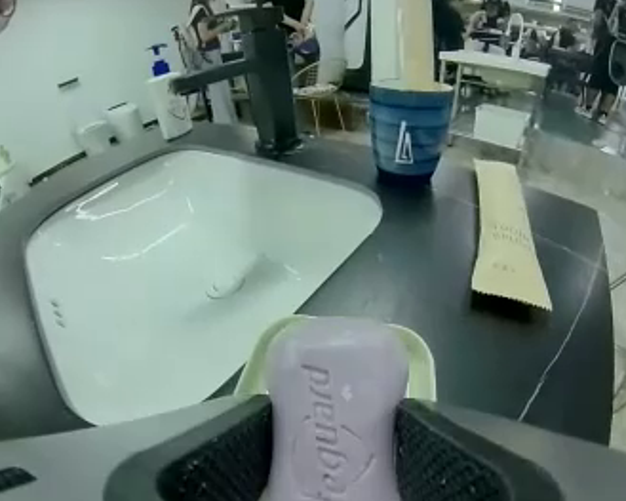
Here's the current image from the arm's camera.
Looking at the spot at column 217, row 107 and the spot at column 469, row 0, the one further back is the spot at column 217, row 107.
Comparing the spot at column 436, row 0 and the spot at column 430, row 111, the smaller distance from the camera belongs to the spot at column 430, row 111.
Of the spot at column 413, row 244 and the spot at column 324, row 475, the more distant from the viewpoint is the spot at column 413, row 244.
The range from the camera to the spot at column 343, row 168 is 0.324 m.
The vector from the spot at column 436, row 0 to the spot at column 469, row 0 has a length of 0.343 m.
